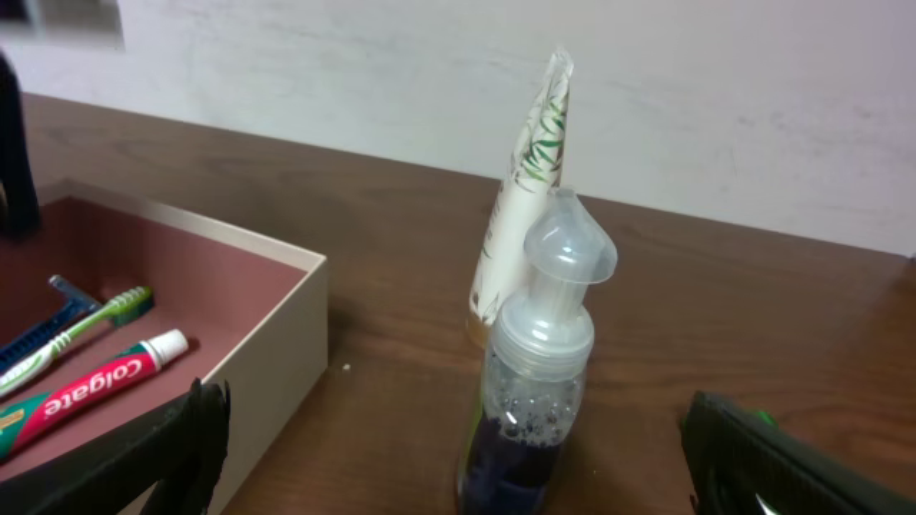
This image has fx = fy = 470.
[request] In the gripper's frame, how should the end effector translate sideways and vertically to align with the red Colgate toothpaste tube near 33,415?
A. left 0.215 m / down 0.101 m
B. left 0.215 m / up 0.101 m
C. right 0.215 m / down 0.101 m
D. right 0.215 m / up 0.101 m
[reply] A
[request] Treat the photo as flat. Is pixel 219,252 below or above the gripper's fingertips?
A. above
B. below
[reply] A
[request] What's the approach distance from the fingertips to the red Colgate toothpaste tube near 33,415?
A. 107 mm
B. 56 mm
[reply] A
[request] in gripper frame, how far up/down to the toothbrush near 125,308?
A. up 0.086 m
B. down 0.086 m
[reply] B
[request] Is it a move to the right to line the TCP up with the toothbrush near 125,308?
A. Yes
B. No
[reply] B
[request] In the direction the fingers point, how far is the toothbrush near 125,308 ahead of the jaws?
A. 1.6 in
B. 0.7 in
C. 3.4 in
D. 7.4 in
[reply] D
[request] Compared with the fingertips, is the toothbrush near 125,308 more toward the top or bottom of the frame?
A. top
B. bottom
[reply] A
